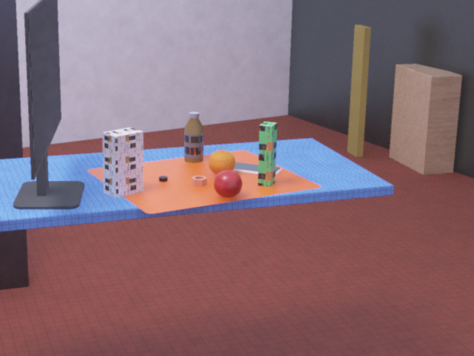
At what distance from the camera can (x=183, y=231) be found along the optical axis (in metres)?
4.452

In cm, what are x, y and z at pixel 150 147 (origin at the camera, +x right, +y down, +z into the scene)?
(-55.7, -19.3, 592.7)

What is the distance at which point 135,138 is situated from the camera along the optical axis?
2.447 metres

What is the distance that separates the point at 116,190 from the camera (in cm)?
244.5

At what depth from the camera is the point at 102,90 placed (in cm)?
606.4

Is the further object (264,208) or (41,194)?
(264,208)

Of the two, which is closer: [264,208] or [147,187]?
[147,187]

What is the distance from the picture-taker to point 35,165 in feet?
6.969

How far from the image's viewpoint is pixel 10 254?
12.155ft

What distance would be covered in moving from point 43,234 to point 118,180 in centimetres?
202.8

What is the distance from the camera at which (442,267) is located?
408.0cm

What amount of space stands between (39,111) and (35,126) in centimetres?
9.0

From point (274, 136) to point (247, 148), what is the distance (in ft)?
1.398

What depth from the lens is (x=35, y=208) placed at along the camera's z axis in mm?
2346

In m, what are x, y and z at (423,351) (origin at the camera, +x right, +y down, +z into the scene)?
(0.669, 0.624, 3.302)

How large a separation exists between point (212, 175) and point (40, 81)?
65.0 cm

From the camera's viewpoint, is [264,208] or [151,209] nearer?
[151,209]
